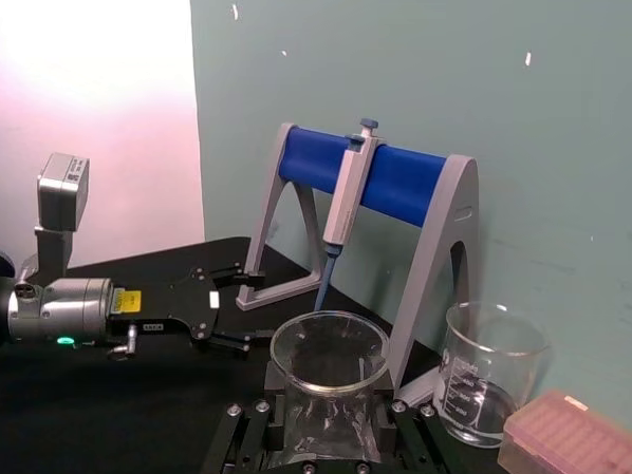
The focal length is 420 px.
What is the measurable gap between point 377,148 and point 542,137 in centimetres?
15.7

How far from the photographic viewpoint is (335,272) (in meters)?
0.699

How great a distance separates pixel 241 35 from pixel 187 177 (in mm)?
405

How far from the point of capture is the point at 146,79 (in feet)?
3.065

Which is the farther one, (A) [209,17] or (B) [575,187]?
(A) [209,17]

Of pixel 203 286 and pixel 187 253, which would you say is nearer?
pixel 203 286

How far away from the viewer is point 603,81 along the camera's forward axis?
1.151 ft

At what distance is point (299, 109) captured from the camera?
697mm

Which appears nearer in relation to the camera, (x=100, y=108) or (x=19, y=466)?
(x=19, y=466)

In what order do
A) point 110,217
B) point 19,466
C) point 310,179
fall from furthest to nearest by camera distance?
point 110,217 > point 310,179 > point 19,466

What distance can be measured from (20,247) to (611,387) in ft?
3.536

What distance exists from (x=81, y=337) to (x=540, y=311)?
0.442 m

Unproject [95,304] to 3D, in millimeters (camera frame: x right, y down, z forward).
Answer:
(-189, 58, 351)

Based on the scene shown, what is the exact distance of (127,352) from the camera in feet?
1.133

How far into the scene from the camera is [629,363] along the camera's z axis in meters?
0.374

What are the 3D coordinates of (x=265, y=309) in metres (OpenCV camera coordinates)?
(-0.076, 0.110, 0.624)

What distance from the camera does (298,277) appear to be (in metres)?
0.742

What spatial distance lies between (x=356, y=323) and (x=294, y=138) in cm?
42.2

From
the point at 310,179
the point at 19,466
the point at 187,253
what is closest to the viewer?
the point at 19,466

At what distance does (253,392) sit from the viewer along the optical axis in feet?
1.504

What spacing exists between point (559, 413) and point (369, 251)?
317mm

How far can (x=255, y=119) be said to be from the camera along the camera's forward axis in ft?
2.693

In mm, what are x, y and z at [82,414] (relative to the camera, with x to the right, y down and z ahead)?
(-237, 181, 413)
